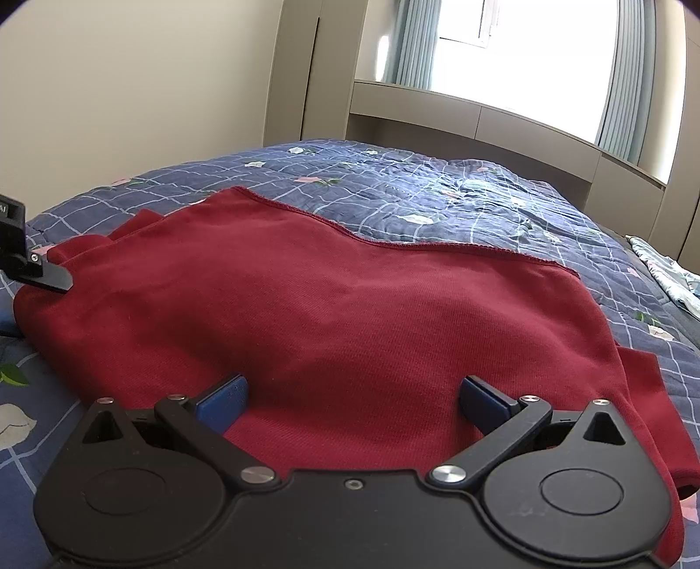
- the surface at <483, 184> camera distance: 782 millimetres
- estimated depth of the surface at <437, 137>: 1617 millimetres
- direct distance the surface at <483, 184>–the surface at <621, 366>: 733 millimetres
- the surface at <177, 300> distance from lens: 170 millimetres
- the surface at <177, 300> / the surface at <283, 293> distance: 64 millimetres
